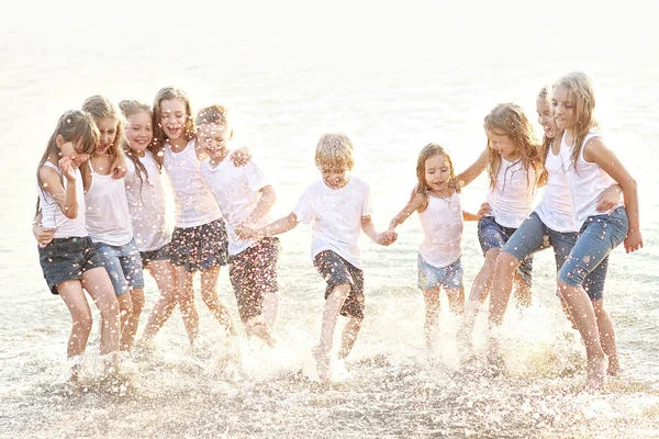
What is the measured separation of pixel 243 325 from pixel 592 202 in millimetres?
3277

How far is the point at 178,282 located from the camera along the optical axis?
12055 mm

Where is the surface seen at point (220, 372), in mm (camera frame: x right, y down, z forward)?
(-671, 940, 11140)

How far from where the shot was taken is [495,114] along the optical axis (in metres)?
11.5

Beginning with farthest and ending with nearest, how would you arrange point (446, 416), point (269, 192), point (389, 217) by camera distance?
point (389, 217), point (269, 192), point (446, 416)

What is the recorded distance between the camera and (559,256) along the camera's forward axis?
11.0 meters

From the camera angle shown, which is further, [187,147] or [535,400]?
[187,147]

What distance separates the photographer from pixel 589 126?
1037 centimetres

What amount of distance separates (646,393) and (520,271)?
202 cm

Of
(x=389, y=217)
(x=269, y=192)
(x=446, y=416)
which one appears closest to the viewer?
(x=446, y=416)

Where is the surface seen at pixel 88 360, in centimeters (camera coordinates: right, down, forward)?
(-143, 84, 1078)

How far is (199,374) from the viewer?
11125 millimetres

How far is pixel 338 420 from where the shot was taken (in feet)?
31.2

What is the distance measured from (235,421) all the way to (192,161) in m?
2.64

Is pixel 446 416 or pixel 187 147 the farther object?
pixel 187 147

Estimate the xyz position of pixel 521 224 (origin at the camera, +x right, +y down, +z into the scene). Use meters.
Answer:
(1.21, 0.03, 11.43)

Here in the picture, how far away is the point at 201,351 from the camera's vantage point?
1211cm

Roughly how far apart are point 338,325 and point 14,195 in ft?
33.2

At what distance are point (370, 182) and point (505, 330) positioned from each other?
34.5 feet

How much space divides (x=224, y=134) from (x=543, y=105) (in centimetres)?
201

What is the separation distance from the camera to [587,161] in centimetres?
1030

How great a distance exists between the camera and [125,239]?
1118 cm

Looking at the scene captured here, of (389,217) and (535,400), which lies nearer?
(535,400)
